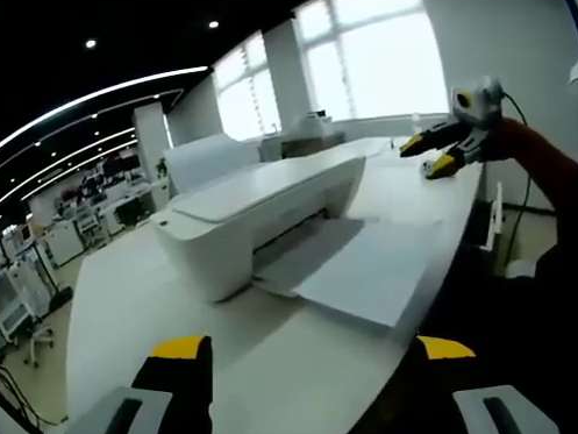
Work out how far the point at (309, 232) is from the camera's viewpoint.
20.0 in

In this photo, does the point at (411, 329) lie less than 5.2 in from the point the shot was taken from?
No

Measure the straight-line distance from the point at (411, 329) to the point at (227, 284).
10.5 in

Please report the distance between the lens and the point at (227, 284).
14.1 in

